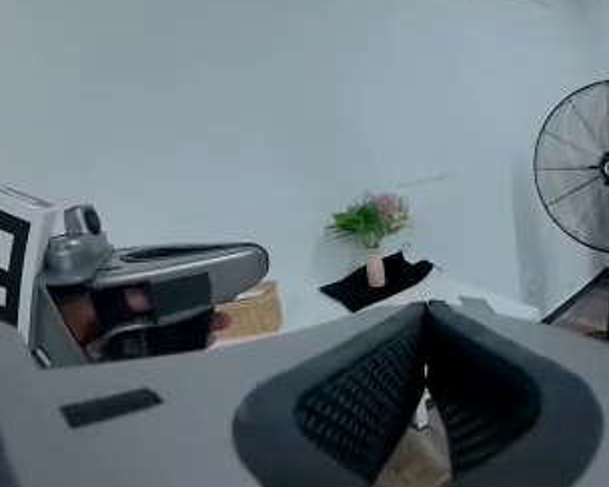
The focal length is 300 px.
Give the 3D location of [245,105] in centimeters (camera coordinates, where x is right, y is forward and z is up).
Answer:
(-20.2, 91.3, 40.7)

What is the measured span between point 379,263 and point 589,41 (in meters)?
2.355

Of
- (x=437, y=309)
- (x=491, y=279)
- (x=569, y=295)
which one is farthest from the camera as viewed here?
(x=569, y=295)

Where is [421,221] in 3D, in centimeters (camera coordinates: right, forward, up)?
(45.3, 115.1, 7.4)

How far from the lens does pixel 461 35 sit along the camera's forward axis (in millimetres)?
1021

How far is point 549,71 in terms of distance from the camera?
3.926 ft

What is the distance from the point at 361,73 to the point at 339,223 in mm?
546

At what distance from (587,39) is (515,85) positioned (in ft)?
3.873

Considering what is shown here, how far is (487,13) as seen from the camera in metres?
1.024

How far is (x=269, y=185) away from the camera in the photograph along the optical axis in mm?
986

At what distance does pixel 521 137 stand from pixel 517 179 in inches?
9.40

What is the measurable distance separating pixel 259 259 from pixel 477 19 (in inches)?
61.91

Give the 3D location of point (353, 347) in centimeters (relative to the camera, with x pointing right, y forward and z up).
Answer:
(1.3, 9.0, -3.0)

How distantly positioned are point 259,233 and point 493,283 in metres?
1.118

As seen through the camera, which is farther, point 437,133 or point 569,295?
point 569,295

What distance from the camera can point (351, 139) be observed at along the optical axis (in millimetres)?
1013

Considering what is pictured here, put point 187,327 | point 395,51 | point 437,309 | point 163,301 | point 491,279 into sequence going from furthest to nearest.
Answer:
point 491,279, point 395,51, point 187,327, point 163,301, point 437,309

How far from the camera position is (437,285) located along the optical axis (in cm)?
91.5

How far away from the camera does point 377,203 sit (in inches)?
36.88

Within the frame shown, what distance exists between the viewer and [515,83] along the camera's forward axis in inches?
45.13

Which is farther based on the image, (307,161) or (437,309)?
(307,161)

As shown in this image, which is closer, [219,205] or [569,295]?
[219,205]

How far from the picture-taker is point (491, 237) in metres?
1.273
